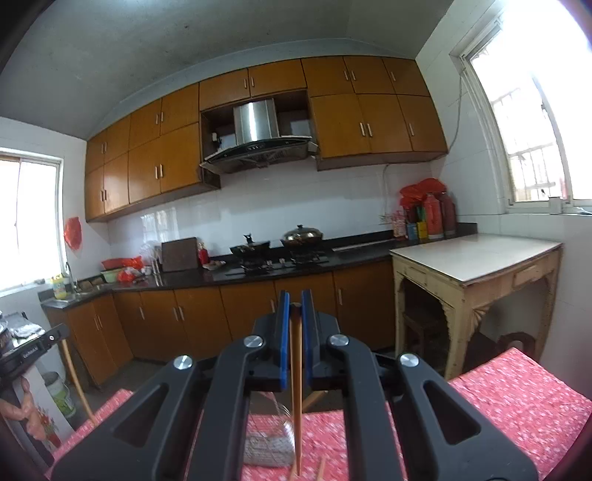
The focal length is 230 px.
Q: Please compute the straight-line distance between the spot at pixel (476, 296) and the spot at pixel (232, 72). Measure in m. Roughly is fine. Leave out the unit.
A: 2.2
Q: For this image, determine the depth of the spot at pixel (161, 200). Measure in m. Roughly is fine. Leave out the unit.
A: 1.8
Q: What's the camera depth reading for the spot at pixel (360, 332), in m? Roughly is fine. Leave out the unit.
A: 1.4
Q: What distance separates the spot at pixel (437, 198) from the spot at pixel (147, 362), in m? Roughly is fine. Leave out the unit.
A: 2.9
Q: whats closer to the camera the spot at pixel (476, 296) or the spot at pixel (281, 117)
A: spot at pixel (476, 296)
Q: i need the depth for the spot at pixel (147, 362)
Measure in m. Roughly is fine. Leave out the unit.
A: 1.5
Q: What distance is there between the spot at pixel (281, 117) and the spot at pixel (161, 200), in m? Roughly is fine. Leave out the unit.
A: 1.4
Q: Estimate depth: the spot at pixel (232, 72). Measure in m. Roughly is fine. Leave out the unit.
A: 1.5
